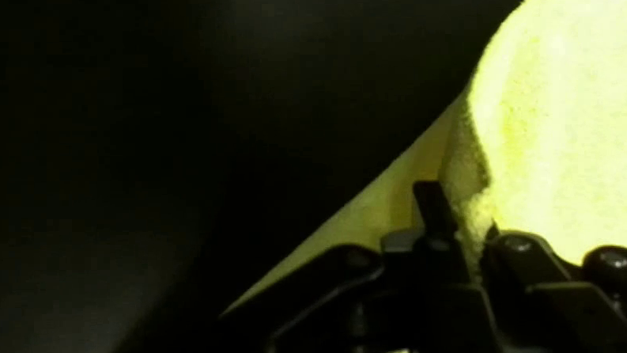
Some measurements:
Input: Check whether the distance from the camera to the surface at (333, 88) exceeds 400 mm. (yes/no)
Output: no
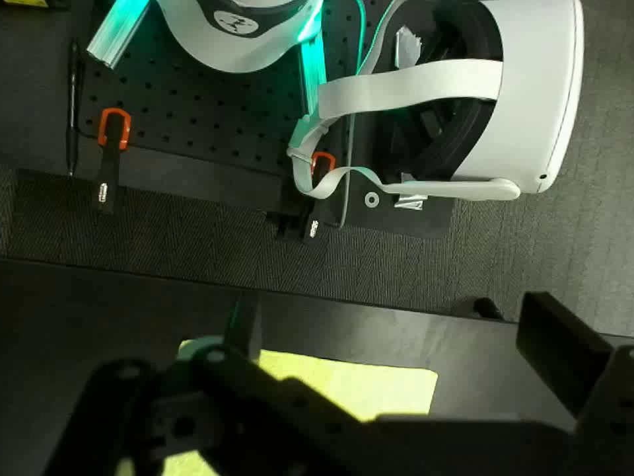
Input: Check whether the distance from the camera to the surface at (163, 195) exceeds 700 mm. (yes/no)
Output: yes
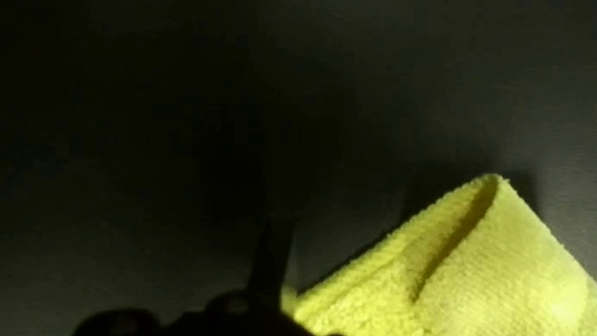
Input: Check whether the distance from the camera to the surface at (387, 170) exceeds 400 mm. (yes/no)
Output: no
